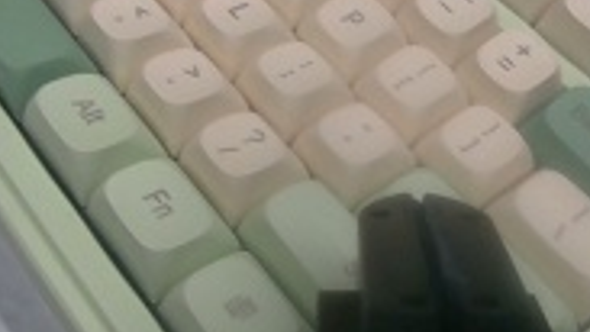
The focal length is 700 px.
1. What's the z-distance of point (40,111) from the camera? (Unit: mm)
130 millimetres
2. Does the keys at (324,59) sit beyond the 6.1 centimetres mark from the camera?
Yes
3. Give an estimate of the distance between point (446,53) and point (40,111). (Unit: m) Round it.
0.08 metres
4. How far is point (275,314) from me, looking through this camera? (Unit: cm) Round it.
11 centimetres
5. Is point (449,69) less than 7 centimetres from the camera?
No
